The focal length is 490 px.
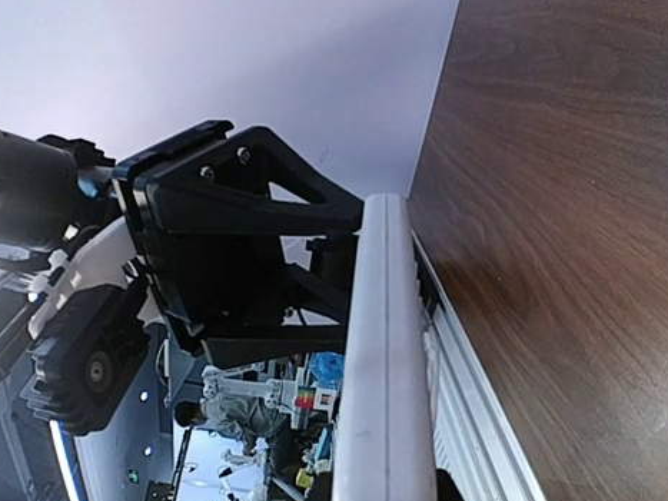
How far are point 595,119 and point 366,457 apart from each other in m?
0.300

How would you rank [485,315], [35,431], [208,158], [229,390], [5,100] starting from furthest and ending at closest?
[35,431], [229,390], [5,100], [485,315], [208,158]

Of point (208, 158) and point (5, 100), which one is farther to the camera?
point (5, 100)

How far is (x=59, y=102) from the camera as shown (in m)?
0.718

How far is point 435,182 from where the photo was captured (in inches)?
25.00

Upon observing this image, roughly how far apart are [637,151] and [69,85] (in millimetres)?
814

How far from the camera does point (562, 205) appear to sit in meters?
0.318

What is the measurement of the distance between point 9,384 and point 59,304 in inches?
172.10

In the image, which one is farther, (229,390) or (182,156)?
(229,390)

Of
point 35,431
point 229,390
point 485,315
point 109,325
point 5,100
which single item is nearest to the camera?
point 109,325

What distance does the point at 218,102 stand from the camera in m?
0.732

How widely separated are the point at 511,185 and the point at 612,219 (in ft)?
0.501

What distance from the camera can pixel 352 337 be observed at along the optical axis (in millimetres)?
101

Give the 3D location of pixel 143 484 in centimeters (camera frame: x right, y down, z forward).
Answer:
(-204.0, 245.9, 447.2)

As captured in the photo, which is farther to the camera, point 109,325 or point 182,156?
point 182,156

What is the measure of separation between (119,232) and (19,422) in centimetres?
470.0

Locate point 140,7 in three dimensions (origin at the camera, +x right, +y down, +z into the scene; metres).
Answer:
(-0.313, -0.378, 0.663)

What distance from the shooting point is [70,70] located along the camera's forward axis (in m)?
0.699

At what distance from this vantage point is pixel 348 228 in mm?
165

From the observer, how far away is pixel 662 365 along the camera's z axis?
0.651 feet

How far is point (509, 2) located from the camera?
447 millimetres

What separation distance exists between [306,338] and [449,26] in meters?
0.644

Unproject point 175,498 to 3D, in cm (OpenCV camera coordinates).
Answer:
(-126.8, 193.4, 333.7)
